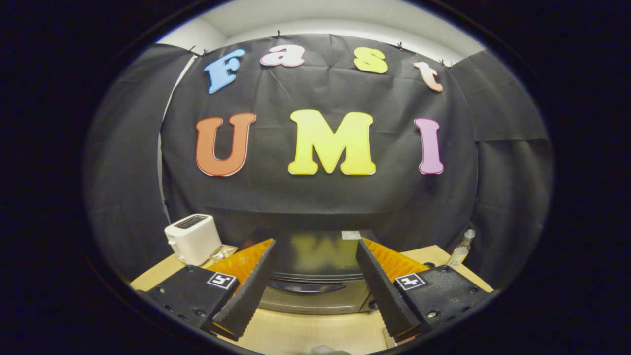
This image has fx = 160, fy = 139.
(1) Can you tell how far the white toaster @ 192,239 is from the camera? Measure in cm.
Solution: 34.4 centimetres
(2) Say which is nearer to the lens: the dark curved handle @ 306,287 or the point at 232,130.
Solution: the dark curved handle @ 306,287
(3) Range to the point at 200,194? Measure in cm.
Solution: 56.9 centimetres
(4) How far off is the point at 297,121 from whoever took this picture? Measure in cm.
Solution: 60.0 centimetres
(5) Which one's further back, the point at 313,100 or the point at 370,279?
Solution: the point at 313,100
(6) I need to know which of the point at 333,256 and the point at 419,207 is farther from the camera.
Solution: the point at 419,207
